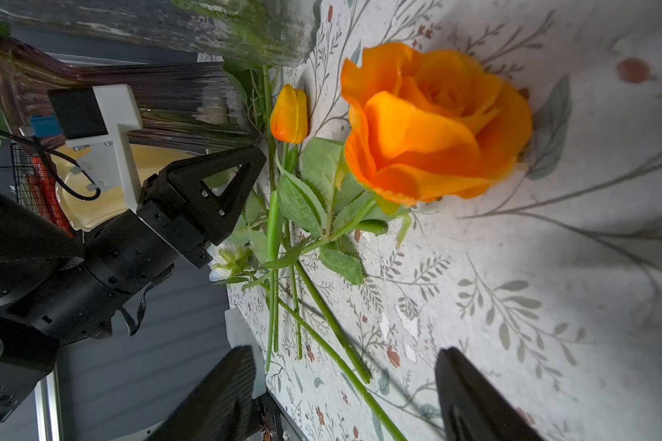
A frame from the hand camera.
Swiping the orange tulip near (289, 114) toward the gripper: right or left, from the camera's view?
right
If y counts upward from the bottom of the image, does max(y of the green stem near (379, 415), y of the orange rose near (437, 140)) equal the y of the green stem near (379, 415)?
no
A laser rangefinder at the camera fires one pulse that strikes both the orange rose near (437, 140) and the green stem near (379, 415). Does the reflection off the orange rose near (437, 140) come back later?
no
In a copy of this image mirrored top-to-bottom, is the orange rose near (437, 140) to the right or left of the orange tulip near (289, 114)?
right
